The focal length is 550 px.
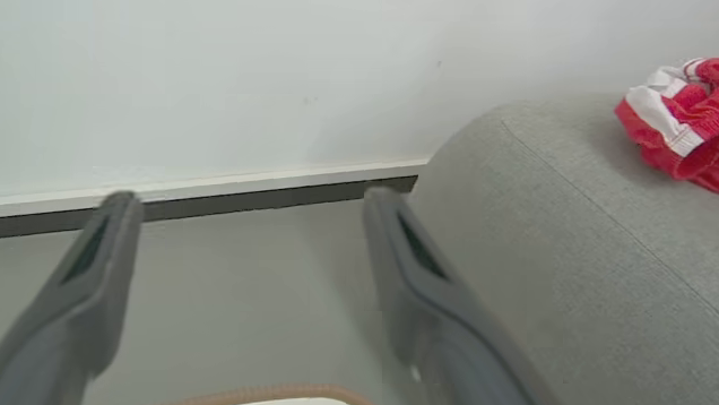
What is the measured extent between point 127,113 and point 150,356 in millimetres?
302

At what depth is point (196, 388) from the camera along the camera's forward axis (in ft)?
2.013

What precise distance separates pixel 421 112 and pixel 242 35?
35.2cm

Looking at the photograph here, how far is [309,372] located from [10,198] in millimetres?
443

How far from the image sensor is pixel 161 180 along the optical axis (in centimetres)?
75.4

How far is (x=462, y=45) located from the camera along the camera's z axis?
0.862 m

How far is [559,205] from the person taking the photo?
0.549m

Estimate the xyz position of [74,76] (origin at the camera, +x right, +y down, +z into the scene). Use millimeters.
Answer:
(-332, -148, 589)

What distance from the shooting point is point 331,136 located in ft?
2.810

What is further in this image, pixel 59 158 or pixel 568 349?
pixel 59 158

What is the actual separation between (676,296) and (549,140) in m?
0.179

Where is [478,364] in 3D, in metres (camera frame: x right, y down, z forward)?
(0.015, 0.020, 0.076)

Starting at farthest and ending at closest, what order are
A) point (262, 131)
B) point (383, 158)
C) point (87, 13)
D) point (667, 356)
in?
point (383, 158)
point (262, 131)
point (87, 13)
point (667, 356)

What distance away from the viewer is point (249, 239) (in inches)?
32.52

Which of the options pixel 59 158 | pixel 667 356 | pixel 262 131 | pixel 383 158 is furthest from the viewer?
pixel 383 158

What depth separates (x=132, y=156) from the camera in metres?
0.704

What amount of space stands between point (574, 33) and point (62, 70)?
0.793m

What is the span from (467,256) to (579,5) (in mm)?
528

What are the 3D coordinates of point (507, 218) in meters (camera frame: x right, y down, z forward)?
(0.139, 0.014, 0.578)

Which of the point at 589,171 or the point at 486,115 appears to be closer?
the point at 589,171

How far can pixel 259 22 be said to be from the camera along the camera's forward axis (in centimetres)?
66.6

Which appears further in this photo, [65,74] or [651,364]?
[65,74]

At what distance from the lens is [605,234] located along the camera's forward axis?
1.708 ft
